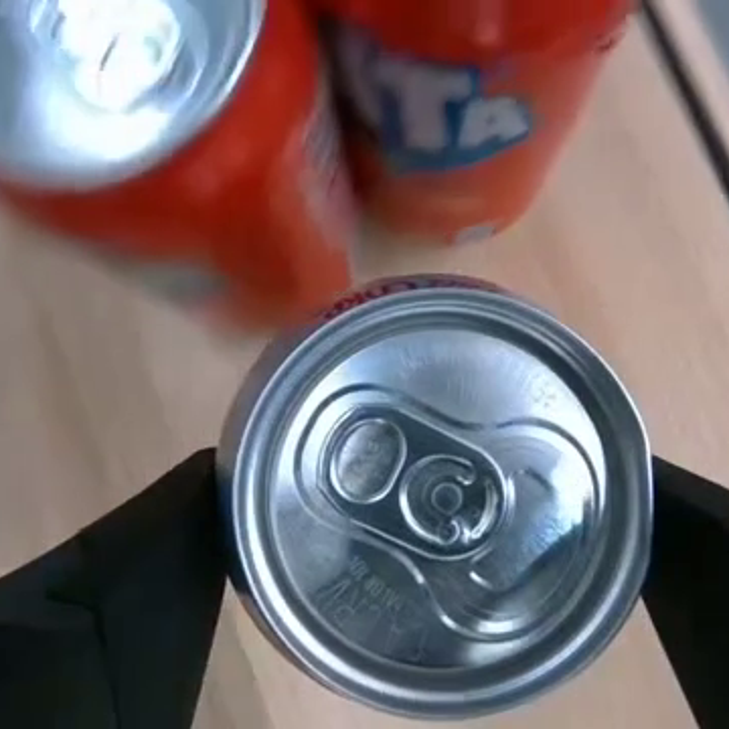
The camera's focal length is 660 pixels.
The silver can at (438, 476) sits 0.088 meters from the camera.
